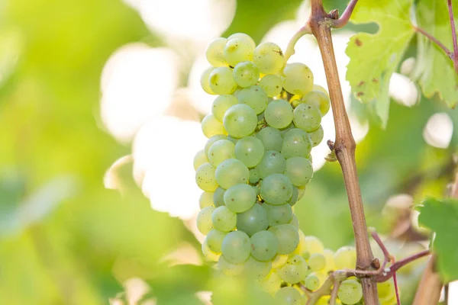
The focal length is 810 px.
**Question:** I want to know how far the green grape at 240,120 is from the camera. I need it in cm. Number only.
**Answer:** 34.4

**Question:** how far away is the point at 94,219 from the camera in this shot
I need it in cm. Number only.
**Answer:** 45.5

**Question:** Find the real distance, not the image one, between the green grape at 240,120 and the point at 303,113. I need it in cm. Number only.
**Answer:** 3.0

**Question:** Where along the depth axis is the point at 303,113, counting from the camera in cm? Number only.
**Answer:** 35.4

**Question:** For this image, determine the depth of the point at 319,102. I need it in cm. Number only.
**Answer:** 36.2

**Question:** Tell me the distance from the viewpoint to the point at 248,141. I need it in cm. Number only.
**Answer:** 34.7

